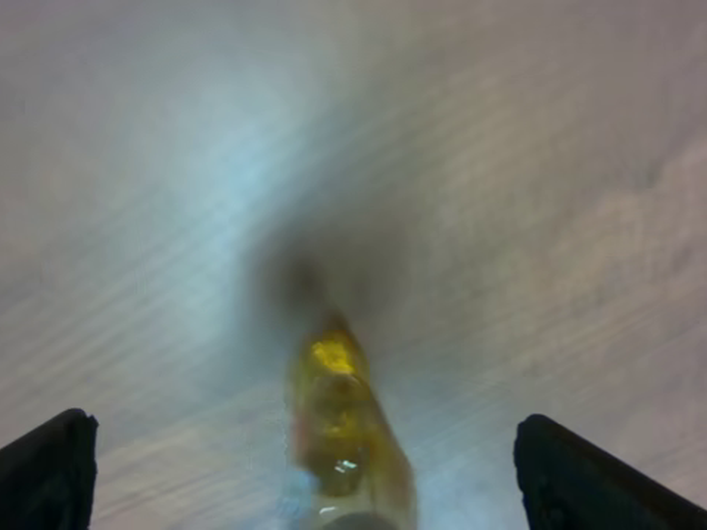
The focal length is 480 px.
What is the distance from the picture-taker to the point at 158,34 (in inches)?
9.87

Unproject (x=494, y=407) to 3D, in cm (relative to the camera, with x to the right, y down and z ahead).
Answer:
(8.4, 8.6, 29.4)

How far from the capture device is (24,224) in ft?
0.830

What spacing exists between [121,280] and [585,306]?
0.272 m

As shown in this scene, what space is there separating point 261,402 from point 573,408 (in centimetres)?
18.9

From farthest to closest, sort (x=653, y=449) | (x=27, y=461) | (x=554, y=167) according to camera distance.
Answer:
1. (x=653, y=449)
2. (x=554, y=167)
3. (x=27, y=461)

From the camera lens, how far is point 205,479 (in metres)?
0.280

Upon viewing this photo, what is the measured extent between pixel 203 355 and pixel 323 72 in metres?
0.174

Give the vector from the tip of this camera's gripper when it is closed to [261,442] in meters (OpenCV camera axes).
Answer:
(-0.048, 0.071, 0.186)

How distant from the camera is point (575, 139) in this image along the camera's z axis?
284 mm

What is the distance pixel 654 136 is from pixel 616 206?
4.6cm

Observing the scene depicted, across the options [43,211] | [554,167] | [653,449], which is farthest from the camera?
[653,449]

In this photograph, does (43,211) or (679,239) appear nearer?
(43,211)

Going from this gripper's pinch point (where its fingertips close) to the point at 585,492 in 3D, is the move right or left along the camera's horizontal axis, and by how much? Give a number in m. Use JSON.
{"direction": "right", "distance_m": 0.042}

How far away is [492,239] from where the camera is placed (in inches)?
11.19

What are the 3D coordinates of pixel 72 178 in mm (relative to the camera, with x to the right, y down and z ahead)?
(-156, -48, 253)

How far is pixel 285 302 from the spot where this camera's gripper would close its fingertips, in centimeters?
18.3

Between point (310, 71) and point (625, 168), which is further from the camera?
point (625, 168)

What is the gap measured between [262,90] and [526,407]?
24.2 centimetres

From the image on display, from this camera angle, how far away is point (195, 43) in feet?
0.832

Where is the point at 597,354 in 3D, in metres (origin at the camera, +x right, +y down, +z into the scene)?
(0.146, 0.054, 0.298)

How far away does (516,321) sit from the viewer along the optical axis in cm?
29.1

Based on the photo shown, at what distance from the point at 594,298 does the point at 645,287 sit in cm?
3.2

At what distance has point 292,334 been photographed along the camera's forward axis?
277 mm

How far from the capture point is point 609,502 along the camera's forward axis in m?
0.068

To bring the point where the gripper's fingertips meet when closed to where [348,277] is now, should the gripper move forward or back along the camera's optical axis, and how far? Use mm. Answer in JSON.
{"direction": "forward", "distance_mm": 182}

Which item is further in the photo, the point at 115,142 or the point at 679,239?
the point at 679,239
